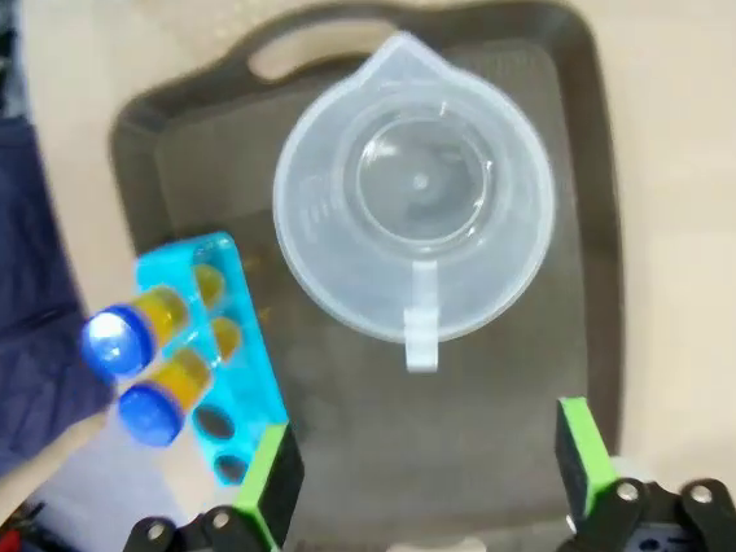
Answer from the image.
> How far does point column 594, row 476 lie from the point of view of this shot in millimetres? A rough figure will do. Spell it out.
Ninety-three millimetres
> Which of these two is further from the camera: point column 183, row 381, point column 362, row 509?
Point column 362, row 509
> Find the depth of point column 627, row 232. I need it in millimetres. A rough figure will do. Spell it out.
Two hundred fifty-six millimetres
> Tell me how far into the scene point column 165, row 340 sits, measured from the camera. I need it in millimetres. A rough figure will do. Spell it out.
Two hundred eighteen millimetres
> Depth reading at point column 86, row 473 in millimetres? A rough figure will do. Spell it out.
One thousand seven hundred five millimetres
